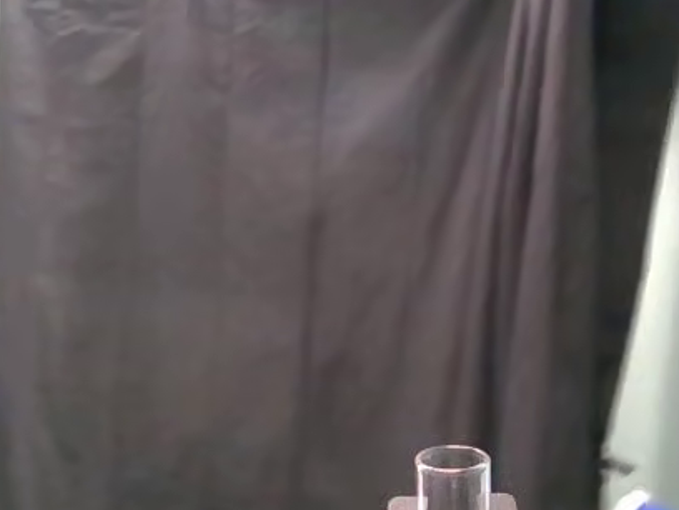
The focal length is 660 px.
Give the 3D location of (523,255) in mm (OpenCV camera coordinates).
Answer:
(277, 1, 965)

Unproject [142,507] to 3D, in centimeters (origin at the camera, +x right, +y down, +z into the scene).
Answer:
(-37.7, 48.7, 128.3)

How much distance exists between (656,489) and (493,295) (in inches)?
19.93

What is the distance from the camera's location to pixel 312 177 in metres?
1.291

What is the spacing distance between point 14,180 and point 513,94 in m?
0.979

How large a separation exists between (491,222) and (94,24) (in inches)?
34.87

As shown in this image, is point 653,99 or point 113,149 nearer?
point 653,99

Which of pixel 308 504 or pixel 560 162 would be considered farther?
pixel 308 504

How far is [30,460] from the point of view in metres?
1.327

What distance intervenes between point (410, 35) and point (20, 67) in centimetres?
77.6

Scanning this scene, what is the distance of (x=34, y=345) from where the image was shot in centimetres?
134.0

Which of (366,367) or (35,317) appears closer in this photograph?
(366,367)

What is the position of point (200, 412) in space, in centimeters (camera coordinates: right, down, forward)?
(-26.4, 30.4, 128.4)

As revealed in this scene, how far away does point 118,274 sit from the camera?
1.330 meters

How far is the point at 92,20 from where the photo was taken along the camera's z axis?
1377mm

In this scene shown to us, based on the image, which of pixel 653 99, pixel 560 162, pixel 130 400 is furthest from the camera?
pixel 130 400

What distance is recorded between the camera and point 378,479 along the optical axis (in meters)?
1.207

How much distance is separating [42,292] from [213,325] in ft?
1.142

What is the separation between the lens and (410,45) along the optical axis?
1.296 meters

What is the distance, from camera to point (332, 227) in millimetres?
1279

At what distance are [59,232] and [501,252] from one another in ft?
2.841

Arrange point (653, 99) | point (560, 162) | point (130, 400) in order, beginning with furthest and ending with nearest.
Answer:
point (130, 400) > point (653, 99) > point (560, 162)

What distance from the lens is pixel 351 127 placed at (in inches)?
50.70
